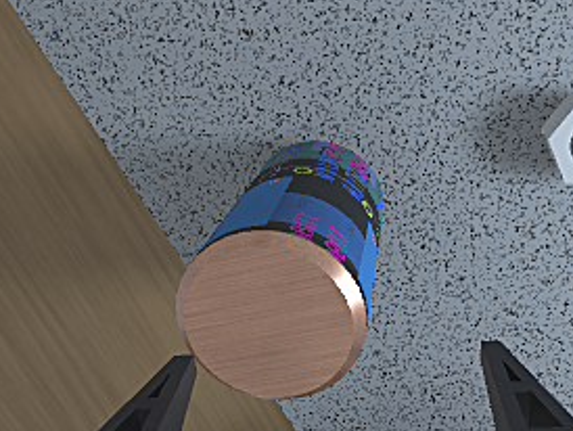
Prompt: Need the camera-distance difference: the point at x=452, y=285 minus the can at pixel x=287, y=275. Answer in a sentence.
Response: Depth-wise, the point at x=452, y=285 exceeds the can at pixel x=287, y=275 by 122 millimetres.

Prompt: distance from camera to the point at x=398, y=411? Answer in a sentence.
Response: The depth of the point at x=398, y=411 is 374 millimetres.

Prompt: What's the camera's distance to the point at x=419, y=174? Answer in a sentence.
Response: The estimated depth of the point at x=419, y=174 from the camera is 321 millimetres.

